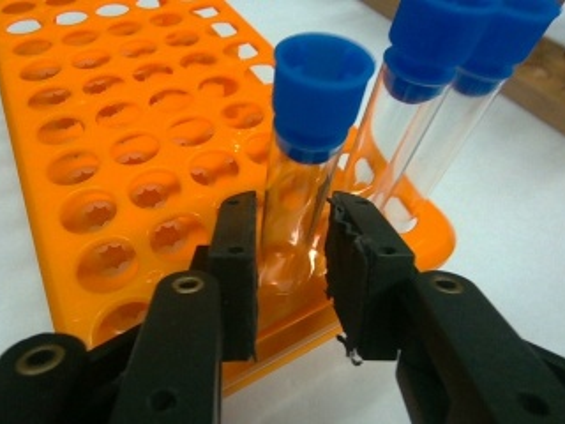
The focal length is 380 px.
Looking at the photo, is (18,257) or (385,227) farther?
(18,257)

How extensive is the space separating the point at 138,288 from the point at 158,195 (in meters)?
0.039

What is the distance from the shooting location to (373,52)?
11.49 inches

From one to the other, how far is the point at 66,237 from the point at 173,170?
42 millimetres

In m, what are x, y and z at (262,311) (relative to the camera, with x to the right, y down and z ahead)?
(-0.005, 0.025, 0.095)

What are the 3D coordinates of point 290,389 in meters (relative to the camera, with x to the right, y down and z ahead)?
(0.003, 0.065, 0.141)

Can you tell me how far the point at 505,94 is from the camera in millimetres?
268

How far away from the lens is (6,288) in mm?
152

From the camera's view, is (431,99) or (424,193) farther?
(424,193)

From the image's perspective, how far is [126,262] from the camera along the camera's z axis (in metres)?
0.115

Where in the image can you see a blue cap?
(320, 98)

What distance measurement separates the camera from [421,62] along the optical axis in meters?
0.070

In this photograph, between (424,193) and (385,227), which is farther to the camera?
(424,193)

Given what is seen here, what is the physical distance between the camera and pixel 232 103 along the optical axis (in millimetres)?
162

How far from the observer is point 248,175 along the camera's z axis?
137 millimetres

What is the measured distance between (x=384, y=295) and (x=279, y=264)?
0.089 ft

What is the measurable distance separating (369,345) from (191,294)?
37 mm

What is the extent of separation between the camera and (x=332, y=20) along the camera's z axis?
0.316m
